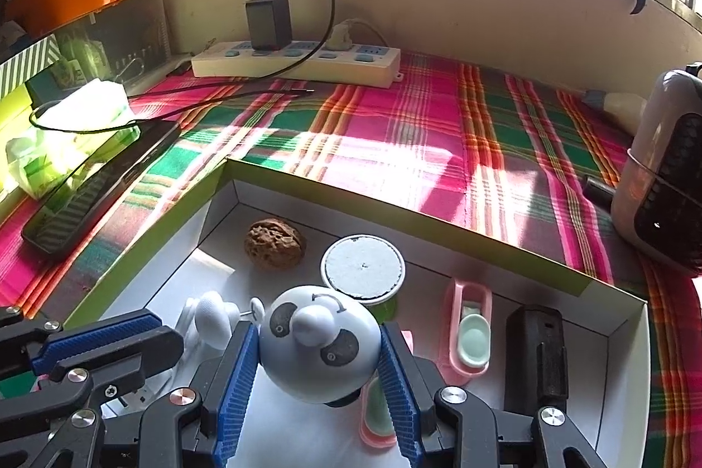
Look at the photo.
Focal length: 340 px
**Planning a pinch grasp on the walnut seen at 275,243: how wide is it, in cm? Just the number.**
3.0

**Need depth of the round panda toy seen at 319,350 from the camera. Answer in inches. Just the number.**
4.2

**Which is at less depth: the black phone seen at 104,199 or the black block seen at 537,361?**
black block

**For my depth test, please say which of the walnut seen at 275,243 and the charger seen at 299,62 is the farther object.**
charger

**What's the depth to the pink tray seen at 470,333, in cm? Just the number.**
12.3

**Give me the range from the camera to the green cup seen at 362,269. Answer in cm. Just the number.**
13.6

